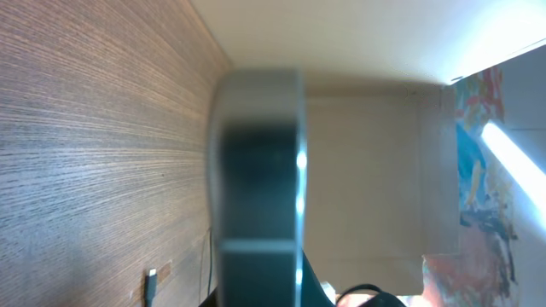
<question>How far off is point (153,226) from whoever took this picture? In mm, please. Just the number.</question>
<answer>310</answer>
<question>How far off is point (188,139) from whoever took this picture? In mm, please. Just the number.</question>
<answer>412</answer>
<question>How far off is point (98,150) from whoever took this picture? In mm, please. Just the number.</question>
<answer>223</answer>
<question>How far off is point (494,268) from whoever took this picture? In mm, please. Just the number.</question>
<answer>2489</answer>
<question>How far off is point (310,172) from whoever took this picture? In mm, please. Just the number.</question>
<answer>1084</answer>
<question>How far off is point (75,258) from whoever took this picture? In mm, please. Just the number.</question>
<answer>197</answer>
